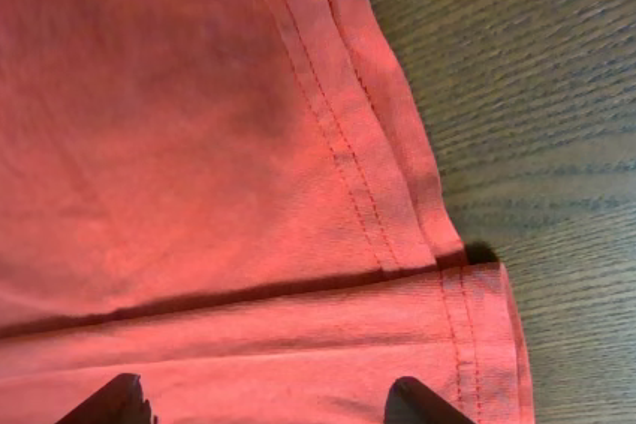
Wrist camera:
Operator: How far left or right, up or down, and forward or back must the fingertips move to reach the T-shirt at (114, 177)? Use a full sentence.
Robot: The move that takes the tool tip to the T-shirt, in its own frame, is 6.4 centimeters left, 0.3 centimeters up and 12.2 centimeters forward.
